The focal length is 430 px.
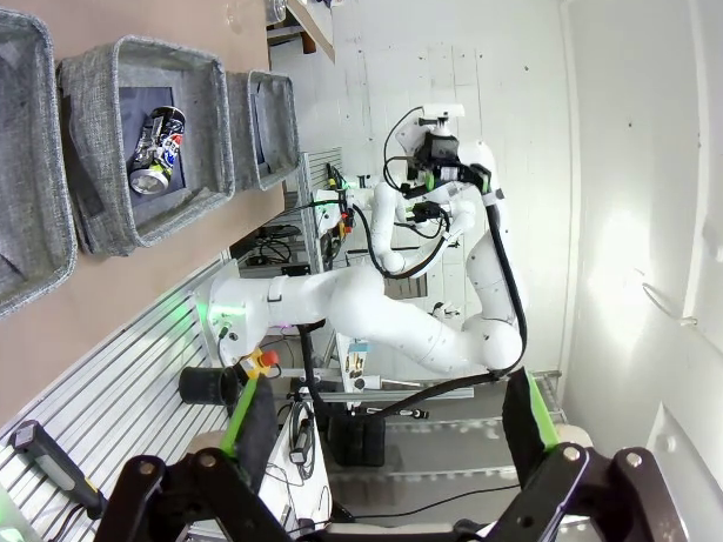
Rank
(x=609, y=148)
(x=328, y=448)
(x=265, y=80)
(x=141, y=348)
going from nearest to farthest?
(x=141, y=348) < (x=265, y=80) < (x=609, y=148) < (x=328, y=448)

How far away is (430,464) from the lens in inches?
127.62

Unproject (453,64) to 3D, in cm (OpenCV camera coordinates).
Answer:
(75.4, -171.4, 319.7)

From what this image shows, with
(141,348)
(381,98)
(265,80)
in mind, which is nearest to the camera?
(141,348)

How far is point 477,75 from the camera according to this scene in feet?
10.494

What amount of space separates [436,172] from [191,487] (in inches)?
30.16

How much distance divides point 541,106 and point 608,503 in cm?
372.0

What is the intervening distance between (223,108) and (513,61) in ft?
10.772

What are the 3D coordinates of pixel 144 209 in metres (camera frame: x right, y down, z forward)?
(-0.279, -0.079, 0.496)

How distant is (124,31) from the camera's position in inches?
17.08

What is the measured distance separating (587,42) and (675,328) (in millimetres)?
2174

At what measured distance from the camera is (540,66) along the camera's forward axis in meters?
3.087

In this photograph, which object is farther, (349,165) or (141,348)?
(349,165)

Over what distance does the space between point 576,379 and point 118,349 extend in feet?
12.481

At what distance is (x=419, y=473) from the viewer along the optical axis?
3184mm

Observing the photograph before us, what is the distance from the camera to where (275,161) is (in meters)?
0.967

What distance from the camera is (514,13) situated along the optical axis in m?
2.972

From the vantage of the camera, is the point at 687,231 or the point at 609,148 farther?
the point at 609,148

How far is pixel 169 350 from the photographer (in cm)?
77.9

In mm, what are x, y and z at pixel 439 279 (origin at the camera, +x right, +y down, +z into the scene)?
(670, 71, 3648)

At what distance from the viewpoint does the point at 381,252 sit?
6.607ft

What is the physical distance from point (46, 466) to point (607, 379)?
3.374m

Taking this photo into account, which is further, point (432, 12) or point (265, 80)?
point (432, 12)
